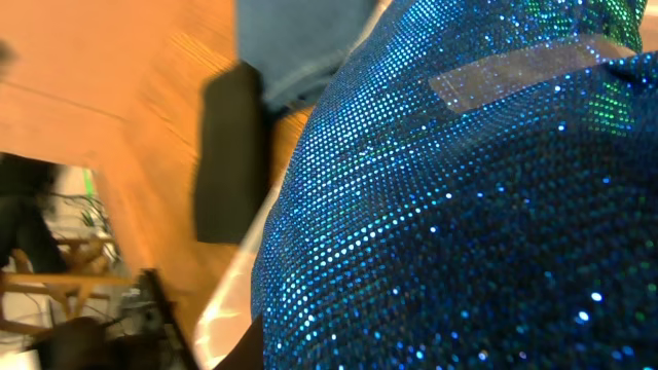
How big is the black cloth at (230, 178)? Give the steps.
Physical span: about 23.9 cm
Opposite edges: (225, 242), (242, 62)
Apparent span = sqrt((242 - 225)^2 + (242 - 62)^2) = 181 px
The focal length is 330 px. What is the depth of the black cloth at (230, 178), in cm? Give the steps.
Depth = focal length * physical span / apparent span = 330 * 23.9 / 181 = 43.6 cm
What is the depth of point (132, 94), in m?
0.810
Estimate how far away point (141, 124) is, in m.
0.738
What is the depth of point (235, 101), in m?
0.441
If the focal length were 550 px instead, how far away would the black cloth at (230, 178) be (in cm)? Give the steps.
Depth = focal length * physical span / apparent span = 550 * 23.9 / 181 = 72.6 cm
